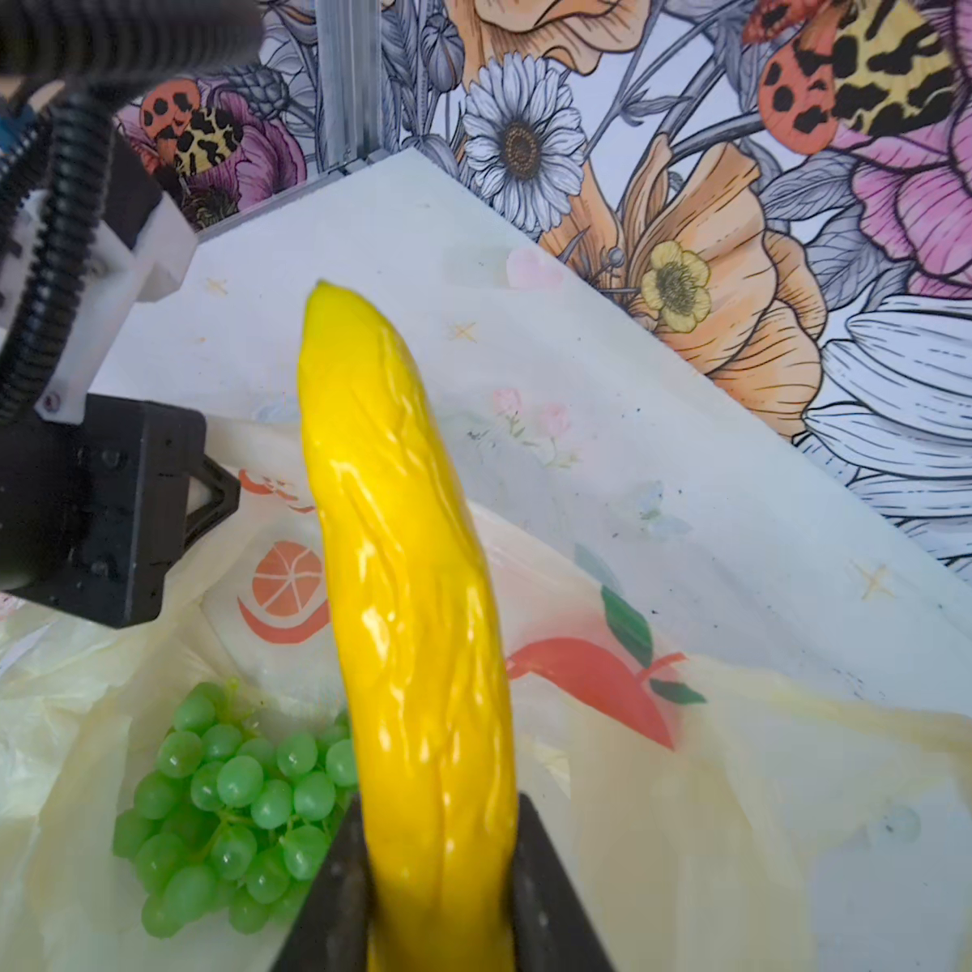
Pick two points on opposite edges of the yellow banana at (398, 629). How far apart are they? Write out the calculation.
Physical span ~ 2.3 cm
Endpoints: (336, 637), (496, 617)
Span in the image = sqrt((496 - 336)**2 + (637 - 617)**2) = 161 px
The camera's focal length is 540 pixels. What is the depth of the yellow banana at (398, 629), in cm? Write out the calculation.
Distance from the camera = focal length * physical span / span in the image = 540 * 2.3 / 161 = 7.7 cm
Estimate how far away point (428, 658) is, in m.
0.074
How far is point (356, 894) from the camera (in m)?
0.070
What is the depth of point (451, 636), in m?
0.075
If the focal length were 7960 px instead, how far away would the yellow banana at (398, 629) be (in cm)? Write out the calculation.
Distance from the camera = focal length * physical span / span in the image = 7960 * 2.3 / 161 = 113.7 cm
